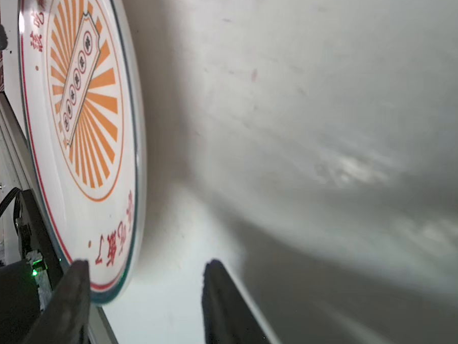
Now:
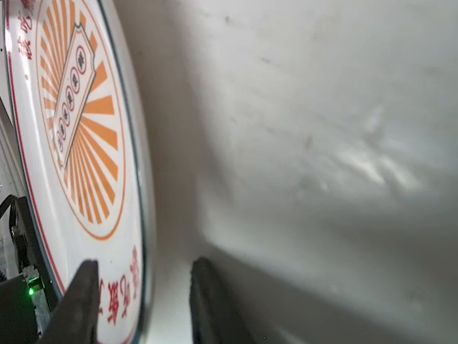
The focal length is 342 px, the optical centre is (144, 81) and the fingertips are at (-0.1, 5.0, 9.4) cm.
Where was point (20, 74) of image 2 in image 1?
[31, 66]
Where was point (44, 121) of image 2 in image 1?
[52, 106]
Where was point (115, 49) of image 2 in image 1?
[119, 25]
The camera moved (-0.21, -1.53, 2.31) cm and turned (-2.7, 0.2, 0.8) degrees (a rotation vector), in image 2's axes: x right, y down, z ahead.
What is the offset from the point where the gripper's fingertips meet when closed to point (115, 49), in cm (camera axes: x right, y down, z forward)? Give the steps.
Match in image 1: (119, 25)
Lens distortion: small
Without the rotation = (119, 25) rotated by (2.7, -0.2, -0.8) degrees = (117, 9)
Shift in y = 9 − 49 = -40 px
Pixels from centre = 9 − 81 = -72 px
Depth = (focal length × move down − pixels from centre × move ahead) ÷ shift = (342 × (-1.53) − (-72) × 2.31) ÷ (-40) = (-523.26 − (-166.32)) ÷ (-40) = -356.94 ÷ (-40) = 8.9 cm
Right of the camera = (x − centre x) × depth ÷ focal length = (115 − 144) × 8.9 ÷ 342 = -0.8 cm
Down from the camera = (y − centre y) × depth ÷ focal length = (49 − 81) × 8.9 ÷ 342 = -0.8 cm
From the fingertips = (right, down, depth) − fingertips = (-0.8, -0.8, 8.9) − (-0.1, 5.0, 9.4) = (-0.7, -5.8, -0.5) cm
Is that point where the fingertips would close? no
